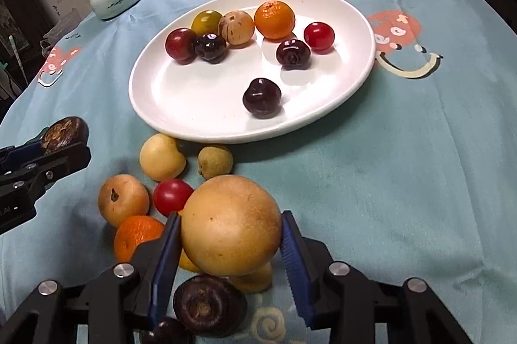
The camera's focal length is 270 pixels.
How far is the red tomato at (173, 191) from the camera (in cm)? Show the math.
Real size ≈ 2.9 cm
Endpoints: (159, 213), (181, 179)
Size in pixels = √((181 - 159)² + (213 - 179)²) = 40 px
Distance from the camera = focal length × real size / size in pixels = 270 × 2.9 / 40 = 19.6 cm
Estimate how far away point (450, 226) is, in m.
0.129
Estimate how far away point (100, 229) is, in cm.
21.0
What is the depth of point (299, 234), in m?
0.099
